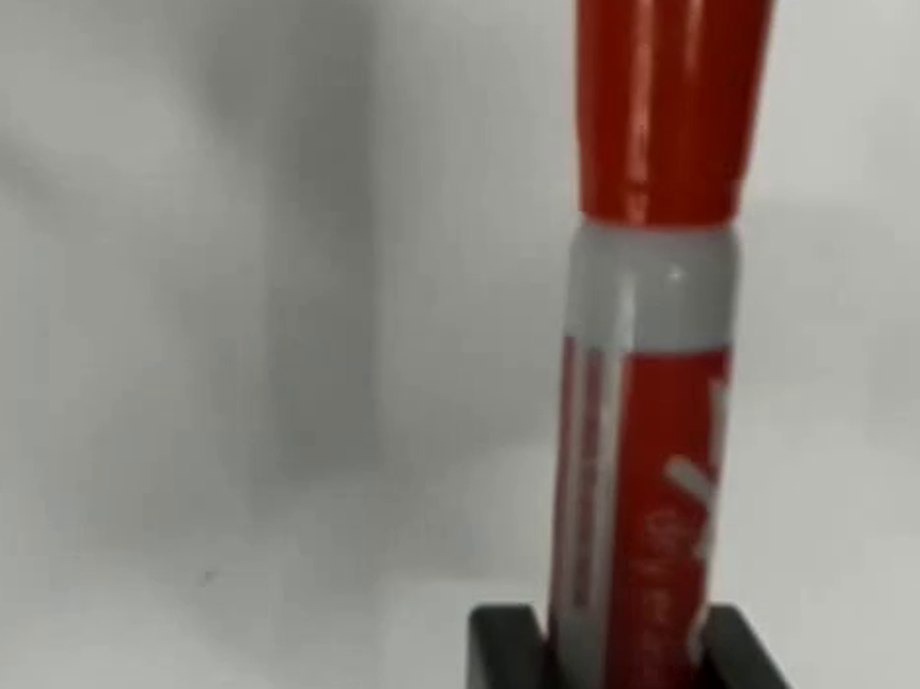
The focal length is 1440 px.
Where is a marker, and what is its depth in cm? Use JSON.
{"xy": [674, 8], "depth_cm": 12.4}
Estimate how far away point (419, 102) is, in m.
0.23
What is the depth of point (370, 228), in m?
0.24
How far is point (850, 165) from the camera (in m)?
0.23
